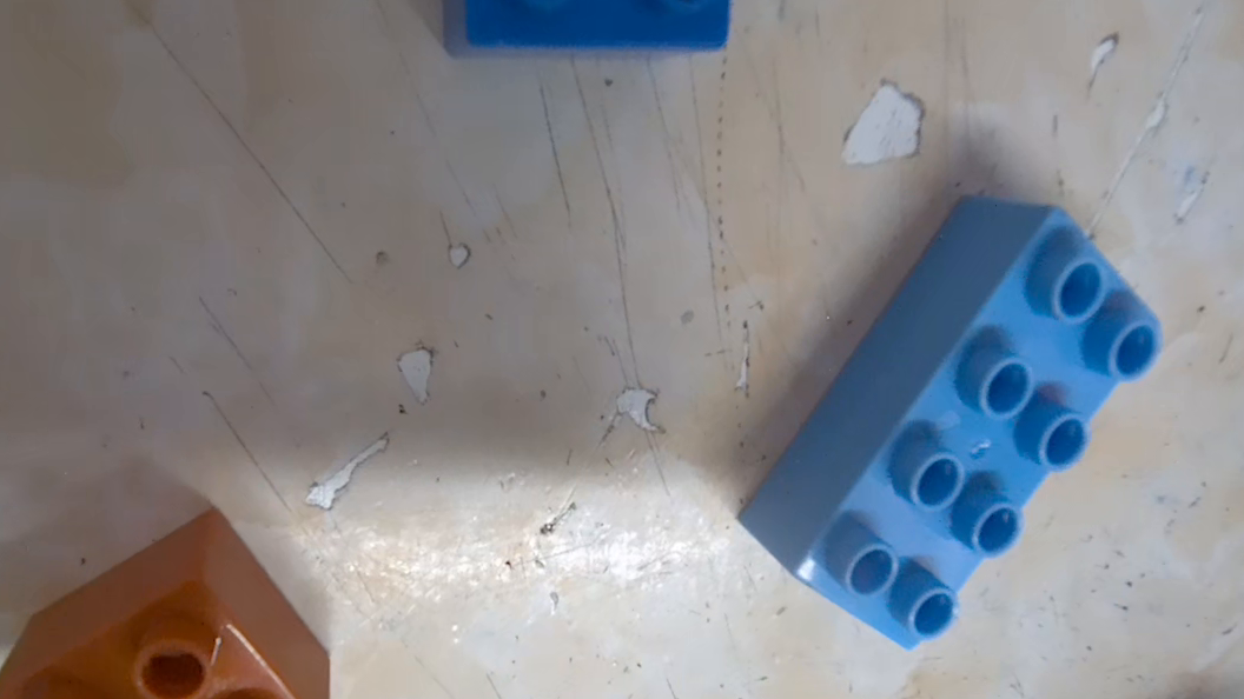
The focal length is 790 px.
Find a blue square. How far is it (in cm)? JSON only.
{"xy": [1013, 330], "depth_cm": 11.8}
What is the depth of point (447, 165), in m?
0.108
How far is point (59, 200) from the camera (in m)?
0.098
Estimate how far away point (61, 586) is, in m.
0.114
